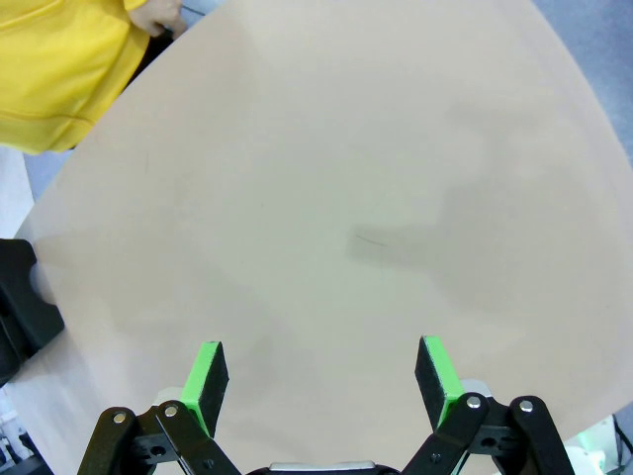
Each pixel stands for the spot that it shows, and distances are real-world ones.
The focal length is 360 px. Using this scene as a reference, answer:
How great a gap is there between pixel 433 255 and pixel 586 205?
0.497 ft

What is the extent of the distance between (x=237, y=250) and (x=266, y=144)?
0.353ft

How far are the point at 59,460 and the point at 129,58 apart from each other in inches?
34.25

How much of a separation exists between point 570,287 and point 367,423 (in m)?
0.240

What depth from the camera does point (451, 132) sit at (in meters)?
0.281

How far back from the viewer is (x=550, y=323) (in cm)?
27.4

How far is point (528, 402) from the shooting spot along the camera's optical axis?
3.20 inches

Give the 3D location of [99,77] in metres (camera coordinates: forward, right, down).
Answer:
(0.473, -0.361, -0.278)

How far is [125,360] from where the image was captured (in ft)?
1.391

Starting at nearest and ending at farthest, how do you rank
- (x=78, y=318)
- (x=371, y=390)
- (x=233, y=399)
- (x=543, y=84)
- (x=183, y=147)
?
1. (x=543, y=84)
2. (x=371, y=390)
3. (x=183, y=147)
4. (x=233, y=399)
5. (x=78, y=318)

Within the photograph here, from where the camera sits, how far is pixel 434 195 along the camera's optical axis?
29.2 centimetres

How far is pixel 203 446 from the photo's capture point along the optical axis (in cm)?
7.7

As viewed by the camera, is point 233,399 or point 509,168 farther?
point 233,399

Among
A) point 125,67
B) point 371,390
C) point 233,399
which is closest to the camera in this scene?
point 371,390

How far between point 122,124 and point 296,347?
1.092 ft

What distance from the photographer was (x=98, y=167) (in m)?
0.395

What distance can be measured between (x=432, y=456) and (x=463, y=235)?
247mm

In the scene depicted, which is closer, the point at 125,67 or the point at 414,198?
the point at 414,198

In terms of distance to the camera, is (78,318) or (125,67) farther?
(125,67)

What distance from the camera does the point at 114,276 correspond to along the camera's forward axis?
1.339ft

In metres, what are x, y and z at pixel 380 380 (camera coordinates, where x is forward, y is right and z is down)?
(0.327, 0.062, 0.131)

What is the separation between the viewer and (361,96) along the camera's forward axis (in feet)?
0.978

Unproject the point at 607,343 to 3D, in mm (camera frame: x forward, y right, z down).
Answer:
(257, 284, 97)
